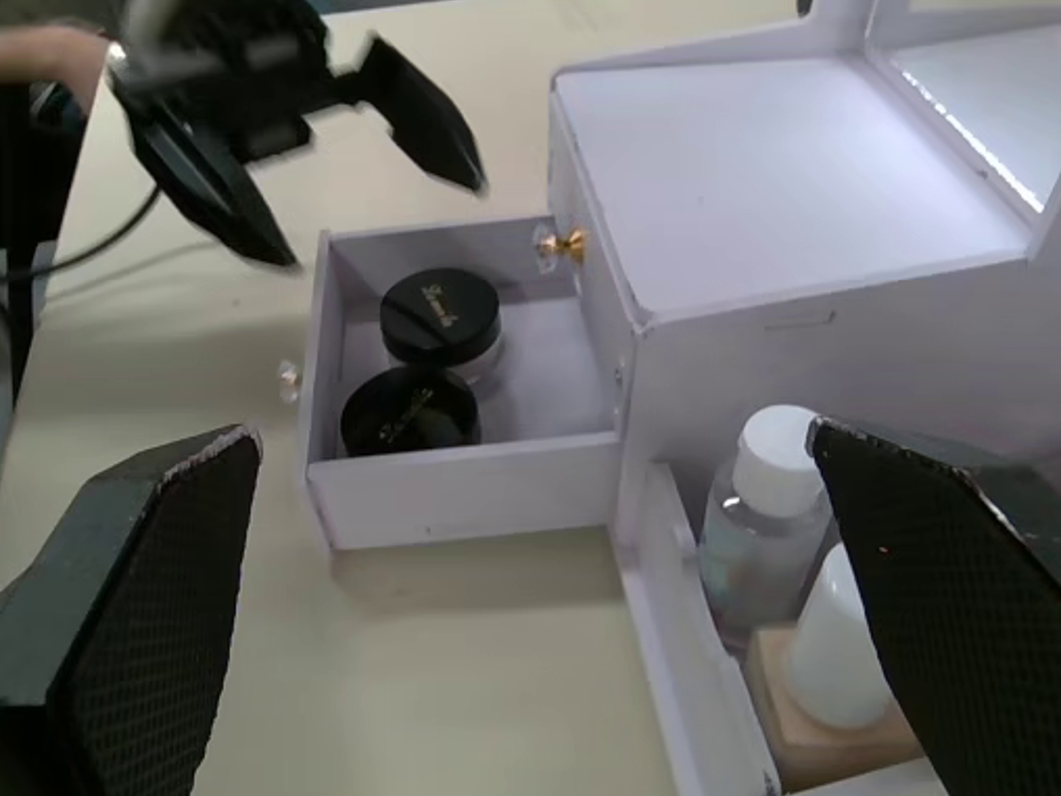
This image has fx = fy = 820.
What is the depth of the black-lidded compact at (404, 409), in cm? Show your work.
Actual size ≈ 5.2 cm
Edges: (343, 415), (477, 402)
Apparent size = √((477 - 343)² + (415 - 402)²) = 135 px
Depth = focal length × actual size / apparent size = 820 × 5.2 / 135 = 31.6 cm
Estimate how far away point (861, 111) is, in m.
0.308
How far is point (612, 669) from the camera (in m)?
0.283
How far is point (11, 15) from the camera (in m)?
0.312
